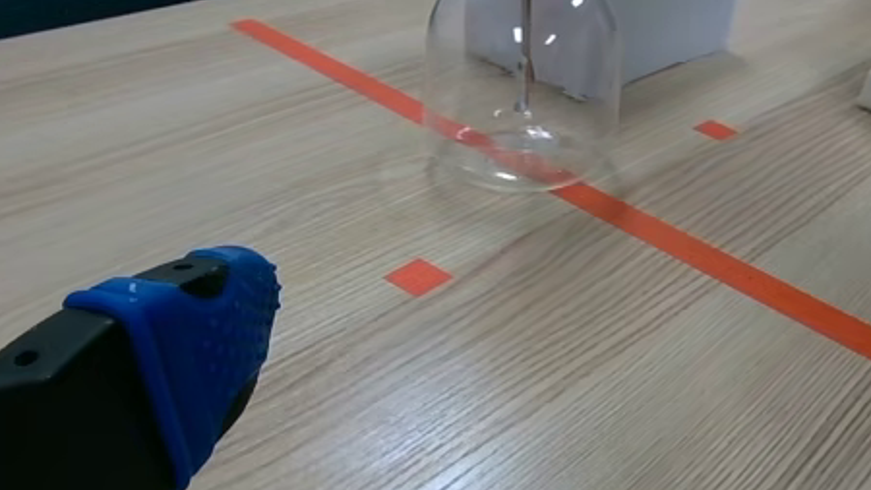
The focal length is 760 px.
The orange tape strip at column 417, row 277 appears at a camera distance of 0.309 meters.
